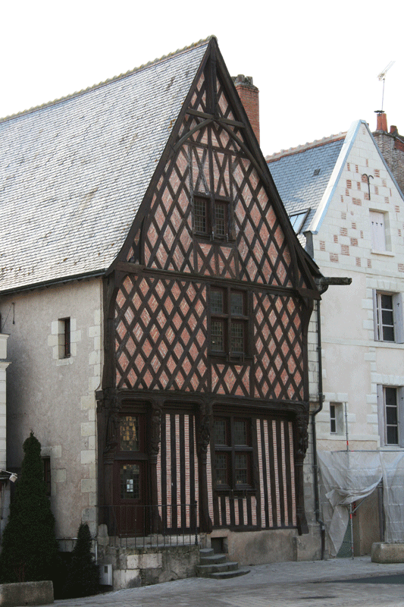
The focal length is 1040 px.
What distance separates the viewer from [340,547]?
2509cm

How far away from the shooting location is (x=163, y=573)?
67.4ft

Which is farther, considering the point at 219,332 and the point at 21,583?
the point at 219,332

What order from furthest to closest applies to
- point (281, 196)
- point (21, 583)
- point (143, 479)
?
point (281, 196)
point (143, 479)
point (21, 583)

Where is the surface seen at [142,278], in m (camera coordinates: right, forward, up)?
(-1.27, 22.05, 0.52)

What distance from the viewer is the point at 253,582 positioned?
20375mm

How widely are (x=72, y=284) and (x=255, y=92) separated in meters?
8.33

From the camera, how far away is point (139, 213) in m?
22.0

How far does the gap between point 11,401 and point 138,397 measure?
3.86 m

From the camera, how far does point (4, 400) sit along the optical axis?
22641mm

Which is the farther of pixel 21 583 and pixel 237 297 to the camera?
pixel 237 297

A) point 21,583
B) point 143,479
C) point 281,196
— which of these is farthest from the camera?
point 281,196

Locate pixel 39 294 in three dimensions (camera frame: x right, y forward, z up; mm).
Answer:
(-3676, 23531, 215)

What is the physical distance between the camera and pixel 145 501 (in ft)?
71.1

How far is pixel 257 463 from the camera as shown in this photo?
23.6 metres

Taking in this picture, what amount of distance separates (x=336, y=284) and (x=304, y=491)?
5.17m

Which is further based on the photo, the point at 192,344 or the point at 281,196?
the point at 281,196

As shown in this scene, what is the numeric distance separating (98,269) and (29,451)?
4170mm

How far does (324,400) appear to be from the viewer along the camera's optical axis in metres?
25.5

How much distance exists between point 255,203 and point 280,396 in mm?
4576

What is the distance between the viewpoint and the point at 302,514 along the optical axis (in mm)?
24266

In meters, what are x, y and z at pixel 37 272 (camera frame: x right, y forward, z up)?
(-3.72, 23.45, 0.69)

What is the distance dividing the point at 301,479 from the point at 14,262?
850cm
